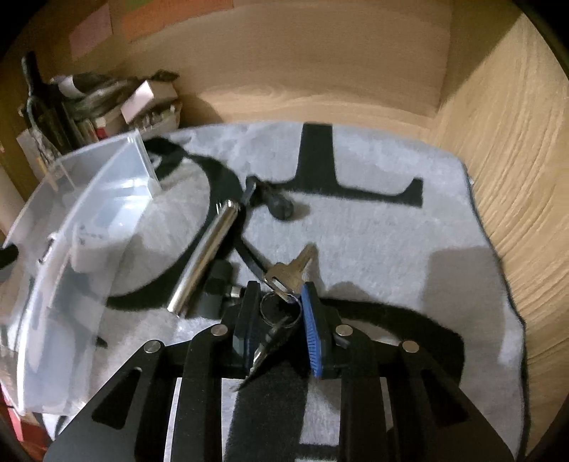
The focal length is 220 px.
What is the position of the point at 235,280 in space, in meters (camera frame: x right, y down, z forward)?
(-0.031, 0.031, 0.153)

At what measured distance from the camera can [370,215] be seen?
0.186 m

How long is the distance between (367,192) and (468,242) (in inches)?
4.71

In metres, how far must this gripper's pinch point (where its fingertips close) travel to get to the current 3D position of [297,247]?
0.050

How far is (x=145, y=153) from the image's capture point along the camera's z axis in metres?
0.182

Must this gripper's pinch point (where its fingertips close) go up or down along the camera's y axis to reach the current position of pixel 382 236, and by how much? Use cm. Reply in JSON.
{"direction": "up", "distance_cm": 3.6}

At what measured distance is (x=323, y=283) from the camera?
0.489 ft

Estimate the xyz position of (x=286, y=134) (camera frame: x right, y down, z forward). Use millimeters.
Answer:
(10, -134, 267)

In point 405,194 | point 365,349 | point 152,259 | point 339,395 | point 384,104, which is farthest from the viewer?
point 384,104

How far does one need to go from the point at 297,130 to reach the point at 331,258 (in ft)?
0.640

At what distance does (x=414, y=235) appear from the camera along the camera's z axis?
0.169m

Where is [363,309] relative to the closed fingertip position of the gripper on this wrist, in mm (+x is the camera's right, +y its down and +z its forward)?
(56, 13, 5)

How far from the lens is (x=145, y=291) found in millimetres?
147

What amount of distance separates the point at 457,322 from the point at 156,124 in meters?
0.419

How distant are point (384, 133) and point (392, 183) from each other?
0.102 meters

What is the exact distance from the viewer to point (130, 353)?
0.377 feet

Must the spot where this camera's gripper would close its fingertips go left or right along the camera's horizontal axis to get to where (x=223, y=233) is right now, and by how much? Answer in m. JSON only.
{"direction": "left", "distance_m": 0.045}

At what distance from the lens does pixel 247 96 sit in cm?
29.6

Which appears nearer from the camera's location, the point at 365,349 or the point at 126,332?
the point at 365,349

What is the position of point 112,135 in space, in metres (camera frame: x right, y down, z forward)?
(-0.274, -0.166, 0.257)

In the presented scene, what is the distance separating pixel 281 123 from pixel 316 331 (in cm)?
28.8

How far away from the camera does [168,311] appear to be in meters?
0.129

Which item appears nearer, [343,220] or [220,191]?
[343,220]

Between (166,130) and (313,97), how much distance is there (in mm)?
229

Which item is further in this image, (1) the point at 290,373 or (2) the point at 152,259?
(2) the point at 152,259

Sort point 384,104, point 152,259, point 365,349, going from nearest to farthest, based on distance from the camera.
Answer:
point 365,349, point 152,259, point 384,104

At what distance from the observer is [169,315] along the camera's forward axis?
13.6 cm
